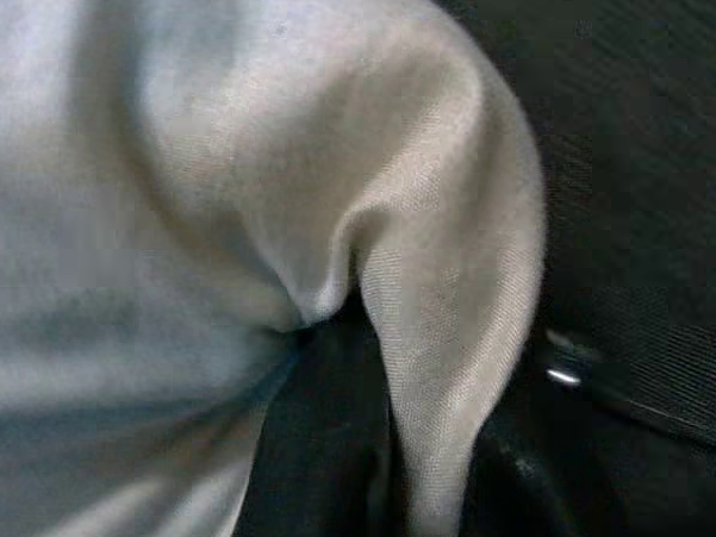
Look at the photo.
Quick one: depth of the pillow seen at (434, 292)?
(A) 2.5 inches
(B) 1.5 inches
(C) 6.7 inches
(D) 4.1 inches
Answer:
A
Where along the depth axis is point (459, 492), counting from the camera?
(A) 1.5 inches
(B) 2.4 inches
Answer:
B
Estimate the true distance between point (329, 145) and the pillow seen at (434, 292).
(A) 0.5 inches
(B) 1.7 inches
(C) 0.9 inches
(D) 0.3 inches
Answer:
C
please estimate depth for point (329, 145)
(A) 2.4 inches
(B) 8.7 inches
(C) 4.6 inches
(D) 16.5 inches
Answer:
A
What distance separates point (188, 258) from the camera?
(A) 1.3 inches
(B) 2.6 inches
(C) 5.0 inches
(D) 0.7 inches
Answer:
B
Let me know the depth of point (144, 298).
(A) 1.5 inches
(B) 0.9 inches
(C) 0.5 inches
(D) 2.6 inches
Answer:
D
How far does point (188, 258) sit from point (496, 245)?
(A) 14.7 inches
(B) 7.0 inches
(C) 1.6 inches
(D) 3.3 inches
Answer:
C
